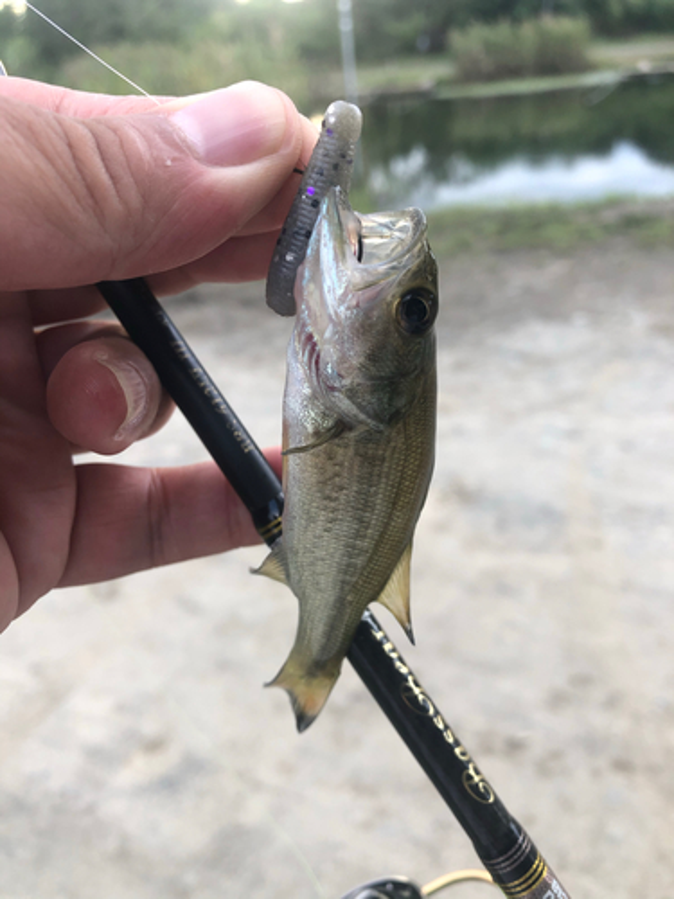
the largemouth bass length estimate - 78 mm.
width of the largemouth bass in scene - 22 mm.
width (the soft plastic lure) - 7 mm.
